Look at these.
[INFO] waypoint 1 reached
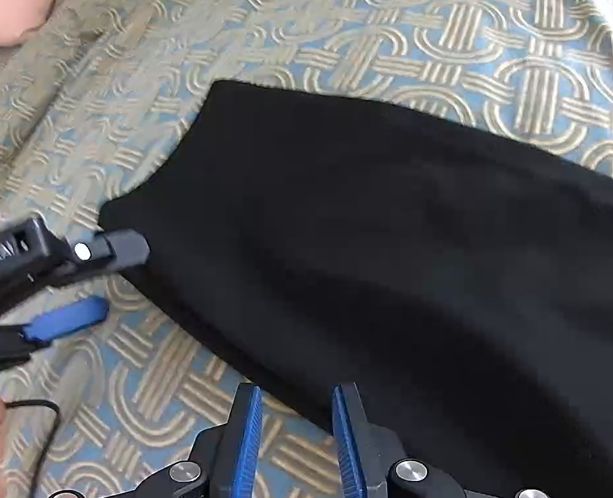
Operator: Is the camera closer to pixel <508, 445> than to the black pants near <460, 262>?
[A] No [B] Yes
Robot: [B]
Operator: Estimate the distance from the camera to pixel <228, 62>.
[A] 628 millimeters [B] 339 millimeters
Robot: [B]
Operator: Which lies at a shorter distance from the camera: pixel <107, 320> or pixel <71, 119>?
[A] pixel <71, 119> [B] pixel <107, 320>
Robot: [B]
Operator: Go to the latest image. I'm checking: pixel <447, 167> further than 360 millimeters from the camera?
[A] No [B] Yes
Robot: [A]
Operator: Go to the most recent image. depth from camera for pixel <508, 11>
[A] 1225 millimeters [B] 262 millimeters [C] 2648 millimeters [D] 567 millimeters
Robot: [B]
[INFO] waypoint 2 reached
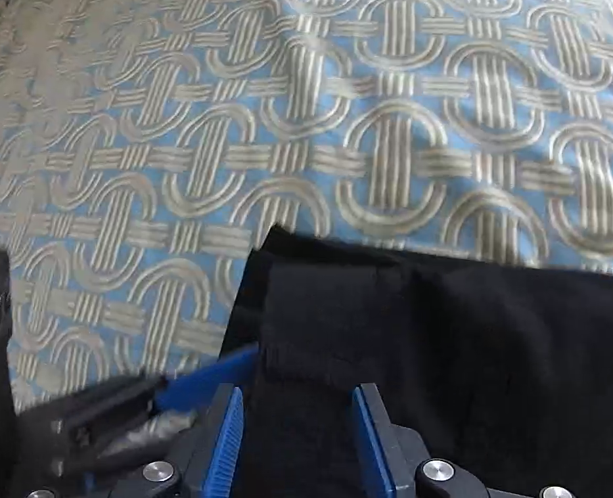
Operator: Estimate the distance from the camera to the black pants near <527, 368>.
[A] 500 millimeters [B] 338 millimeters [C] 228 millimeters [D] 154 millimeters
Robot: [D]
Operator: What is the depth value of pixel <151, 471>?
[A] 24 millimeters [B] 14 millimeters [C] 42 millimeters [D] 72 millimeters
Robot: [D]
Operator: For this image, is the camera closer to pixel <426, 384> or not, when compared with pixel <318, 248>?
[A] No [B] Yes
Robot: [B]
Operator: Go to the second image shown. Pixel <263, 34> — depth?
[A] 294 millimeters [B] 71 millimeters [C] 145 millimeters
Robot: [A]
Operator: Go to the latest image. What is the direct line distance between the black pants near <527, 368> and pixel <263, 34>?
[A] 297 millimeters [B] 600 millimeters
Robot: [A]
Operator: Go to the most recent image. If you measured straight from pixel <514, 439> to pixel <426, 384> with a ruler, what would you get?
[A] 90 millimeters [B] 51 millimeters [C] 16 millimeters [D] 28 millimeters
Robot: [B]
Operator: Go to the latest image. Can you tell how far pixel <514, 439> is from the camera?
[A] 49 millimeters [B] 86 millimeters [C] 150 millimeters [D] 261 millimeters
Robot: [C]
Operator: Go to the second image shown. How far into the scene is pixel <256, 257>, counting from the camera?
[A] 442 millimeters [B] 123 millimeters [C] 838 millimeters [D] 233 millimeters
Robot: [D]
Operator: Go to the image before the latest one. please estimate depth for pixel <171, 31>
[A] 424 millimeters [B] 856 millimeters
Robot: [A]
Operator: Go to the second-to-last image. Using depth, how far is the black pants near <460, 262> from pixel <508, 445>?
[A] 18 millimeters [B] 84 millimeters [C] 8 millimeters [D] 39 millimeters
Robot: [B]
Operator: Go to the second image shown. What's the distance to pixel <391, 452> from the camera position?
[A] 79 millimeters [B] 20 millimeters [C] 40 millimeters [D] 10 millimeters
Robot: [A]
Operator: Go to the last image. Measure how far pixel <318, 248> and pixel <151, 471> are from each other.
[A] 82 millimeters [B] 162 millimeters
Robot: [B]
